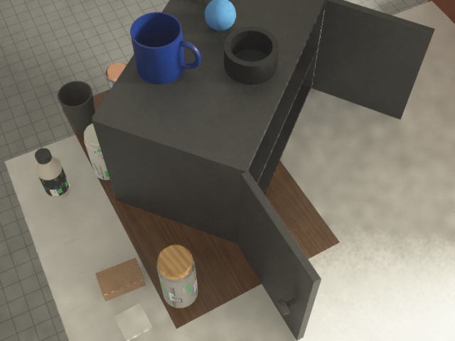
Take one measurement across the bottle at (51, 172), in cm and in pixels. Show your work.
Physical size ≈ 4.8 cm
Opposite edges: (39, 178), (62, 169)
Size in pixels = √((62 − 39)² + (178 − 169)²) = 25 px
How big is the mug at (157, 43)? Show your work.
Physical size ≈ 12.4 cm
Opposite edges: (140, 16), (178, 77)
Size in pixels = √((178 − 140)² + (77 − 16)²) = 72 px
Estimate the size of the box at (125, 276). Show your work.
Physical size ≈ 8.0 cm
Opposite edges: (100, 287), (140, 271)
Size in pixels = √((140 − 100)² + (287 − 271)²) = 43 px
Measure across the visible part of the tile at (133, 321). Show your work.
Physical size ≈ 5.3 cm
Opposite edges: (120, 329), (146, 315)
Size in pixels = √((146 − 120)² + (329 − 315)²) = 30 px
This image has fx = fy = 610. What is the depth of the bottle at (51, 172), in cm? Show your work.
Distance = focal length × physical size / size in pixels = 610 × 4.8 / 25 = 117.1 cm
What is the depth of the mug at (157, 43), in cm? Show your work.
Distance = focal length × physical size / size in pixels = 610 × 12.4 / 72 = 105.1 cm
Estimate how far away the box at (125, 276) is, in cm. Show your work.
Distance = focal length × physical size / size in pixels = 610 × 8.0 / 43 = 113.5 cm
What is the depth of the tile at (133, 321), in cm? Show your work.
Distance = focal length × physical size / size in pixels = 610 × 5.3 / 30 = 107.8 cm
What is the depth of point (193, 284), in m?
1.093
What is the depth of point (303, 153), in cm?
134.7
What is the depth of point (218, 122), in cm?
105.3
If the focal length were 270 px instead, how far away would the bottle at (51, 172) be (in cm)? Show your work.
Distance = focal length × physical size / size in pixels = 270 × 4.8 / 25 = 51.8 cm
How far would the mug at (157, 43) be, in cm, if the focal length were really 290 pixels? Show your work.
Distance = focal length × physical size / size in pixels = 290 × 12.4 / 72 = 49.9 cm
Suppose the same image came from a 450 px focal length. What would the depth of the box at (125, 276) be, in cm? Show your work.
Distance = focal length × physical size / size in pixels = 450 × 8.0 / 43 = 83.7 cm
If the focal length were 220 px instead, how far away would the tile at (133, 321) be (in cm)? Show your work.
Distance = focal length × physical size / size in pixels = 220 × 5.3 / 30 = 38.9 cm
